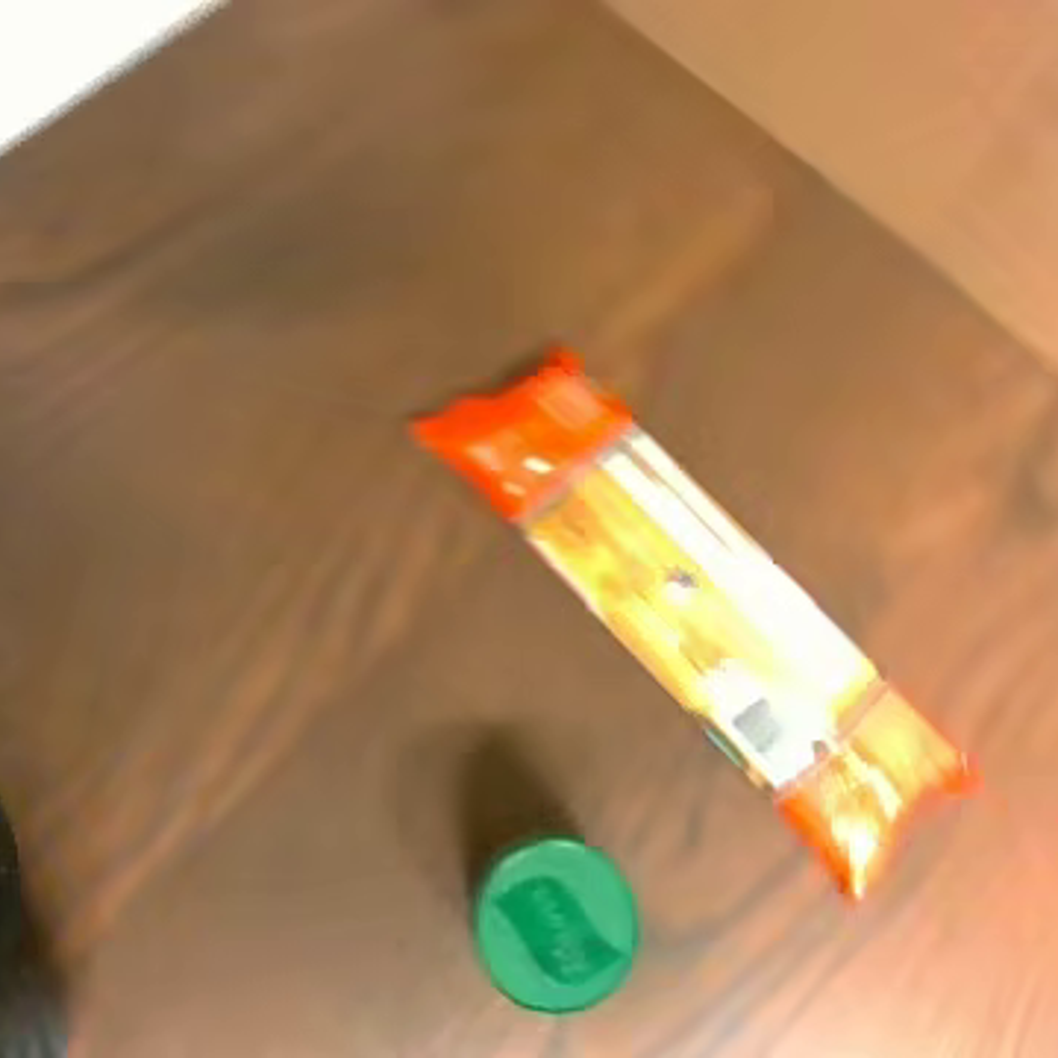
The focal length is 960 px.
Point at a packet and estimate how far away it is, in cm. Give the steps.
Pixel: (680, 583)
Endpoints: (497, 392), (903, 824)
Apparent span = sqrt((903 - 497)**2 + (824 - 392)**2) = 593 px
Physical span ~ 29.8 cm
Distance from the camera = focal length * physical span / apparent span = 960 * 29.8 / 593 = 48.2 cm
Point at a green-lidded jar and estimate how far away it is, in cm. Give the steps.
Pixel: (556, 906)
Endpoints: (474, 925), (639, 925)
Apparent span = 639 - 474 = 165 px
Physical span ~ 6.5 cm
Distance from the camera = focal length * physical span / apparent span = 960 * 6.5 / 165 = 37.8 cm
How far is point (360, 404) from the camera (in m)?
0.515
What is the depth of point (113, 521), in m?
0.484
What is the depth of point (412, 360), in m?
0.525
